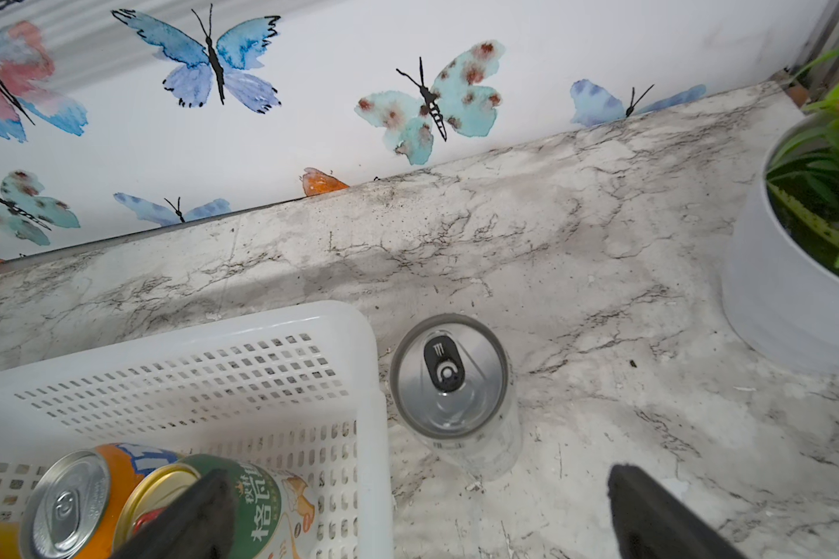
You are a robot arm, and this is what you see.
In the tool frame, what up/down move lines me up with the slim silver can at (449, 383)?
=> Move 3.0cm down.
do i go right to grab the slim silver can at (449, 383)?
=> yes
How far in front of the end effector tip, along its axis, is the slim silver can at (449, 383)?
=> I'd say 7.0cm.
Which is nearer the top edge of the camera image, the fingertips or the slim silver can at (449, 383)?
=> The slim silver can at (449, 383) is nearer the top of the camera image than the fingertips.
